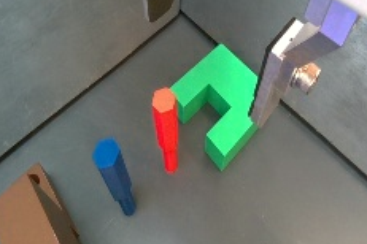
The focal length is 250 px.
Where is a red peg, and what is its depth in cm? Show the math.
Position in the image: (165, 129)
Edge pixels: (154, 131), (178, 129)
Apparent size = √((178 - 154)² + (131 - 129)²) = 24 px
Actual size ≈ 2.4 cm
Distance = focal length × actual size / apparent size = 250 × 2.4 / 24 = 25.0 cm
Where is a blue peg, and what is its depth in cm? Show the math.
Position in the image: (115, 176)
Edge pixels: (104, 181), (128, 173)
Apparent size = √((128 - 104)² + (181 - 173)²) = 25 px
Actual size ≈ 2.2 cm
Distance = focal length × actual size / apparent size = 250 × 2.2 / 25 = 22.0 cm
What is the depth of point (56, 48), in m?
0.329
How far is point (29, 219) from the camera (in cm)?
17.8
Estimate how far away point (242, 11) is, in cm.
37.6
